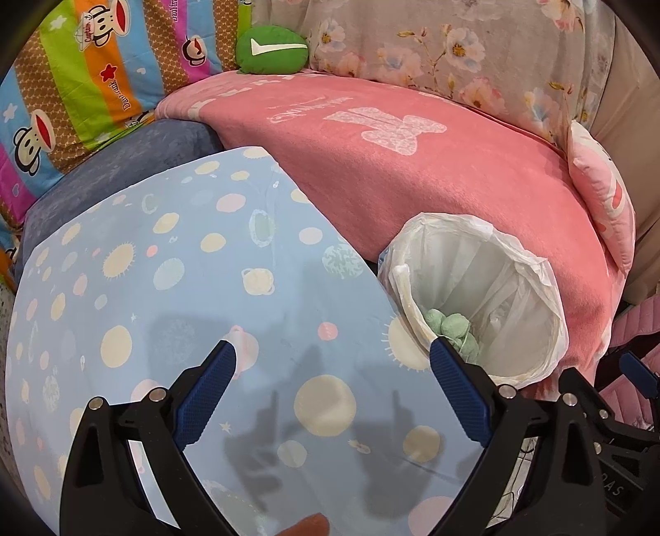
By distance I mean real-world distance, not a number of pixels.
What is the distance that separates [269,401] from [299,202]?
266mm

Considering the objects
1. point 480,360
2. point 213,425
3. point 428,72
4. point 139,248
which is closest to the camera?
point 213,425

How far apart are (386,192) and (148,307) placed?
1.268ft

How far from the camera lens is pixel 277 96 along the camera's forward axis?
1.981 feet

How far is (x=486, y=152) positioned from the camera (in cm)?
45.2

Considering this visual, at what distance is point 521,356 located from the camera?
0.264 m

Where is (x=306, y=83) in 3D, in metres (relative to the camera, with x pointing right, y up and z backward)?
(-0.087, 0.649, -0.724)

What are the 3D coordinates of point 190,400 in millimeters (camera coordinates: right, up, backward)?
(-48, -46, -69)

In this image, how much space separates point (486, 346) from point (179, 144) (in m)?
0.890

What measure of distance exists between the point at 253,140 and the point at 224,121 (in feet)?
0.466

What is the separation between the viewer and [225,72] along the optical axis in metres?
0.850

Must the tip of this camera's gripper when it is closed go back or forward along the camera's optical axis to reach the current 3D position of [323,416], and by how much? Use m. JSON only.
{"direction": "forward", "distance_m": 0.053}

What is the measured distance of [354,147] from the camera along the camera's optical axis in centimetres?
40.3

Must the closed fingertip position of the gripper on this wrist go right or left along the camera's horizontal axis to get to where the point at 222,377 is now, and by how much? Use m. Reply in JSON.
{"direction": "left", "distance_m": 0.047}

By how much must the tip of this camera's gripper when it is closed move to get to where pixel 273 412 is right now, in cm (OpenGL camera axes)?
(-4.7, -8.6, -5.3)

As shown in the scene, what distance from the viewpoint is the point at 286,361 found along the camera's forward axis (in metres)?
0.213

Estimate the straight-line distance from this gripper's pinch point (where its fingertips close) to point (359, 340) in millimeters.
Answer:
108

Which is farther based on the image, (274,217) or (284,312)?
(274,217)

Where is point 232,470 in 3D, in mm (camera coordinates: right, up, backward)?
(-80, -165, -146)

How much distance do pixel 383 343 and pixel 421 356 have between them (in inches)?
1.58

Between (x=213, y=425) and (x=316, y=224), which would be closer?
(x=213, y=425)

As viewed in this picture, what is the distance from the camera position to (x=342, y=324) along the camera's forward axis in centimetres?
23.9

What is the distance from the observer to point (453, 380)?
0.285 feet

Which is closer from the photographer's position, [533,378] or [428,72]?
[533,378]

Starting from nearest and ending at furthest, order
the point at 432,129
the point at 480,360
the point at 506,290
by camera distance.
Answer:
the point at 506,290
the point at 480,360
the point at 432,129

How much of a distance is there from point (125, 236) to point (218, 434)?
0.322 meters

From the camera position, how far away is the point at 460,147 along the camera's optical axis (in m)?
0.446
